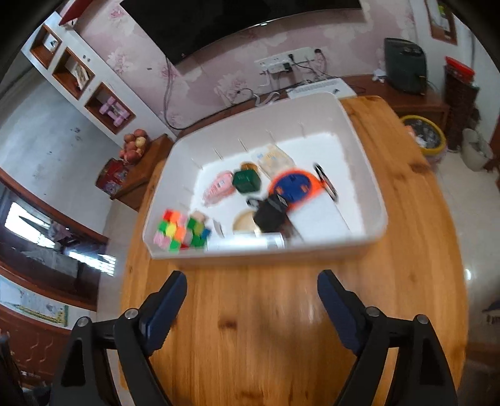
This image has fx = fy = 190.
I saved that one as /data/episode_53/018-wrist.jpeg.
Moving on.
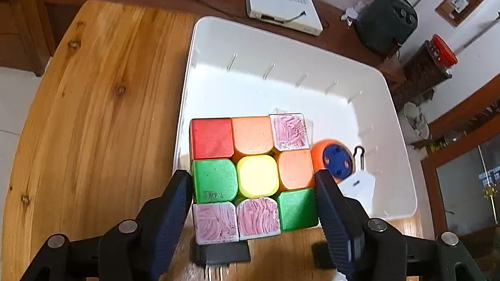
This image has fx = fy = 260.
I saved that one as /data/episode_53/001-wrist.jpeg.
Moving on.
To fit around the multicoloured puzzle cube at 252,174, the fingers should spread 51 millimeters.
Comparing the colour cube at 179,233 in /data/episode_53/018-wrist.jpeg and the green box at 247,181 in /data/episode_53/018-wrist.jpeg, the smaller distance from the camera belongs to the colour cube.
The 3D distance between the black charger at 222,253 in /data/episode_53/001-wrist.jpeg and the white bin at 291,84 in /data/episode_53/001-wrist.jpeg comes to 275 millimeters.
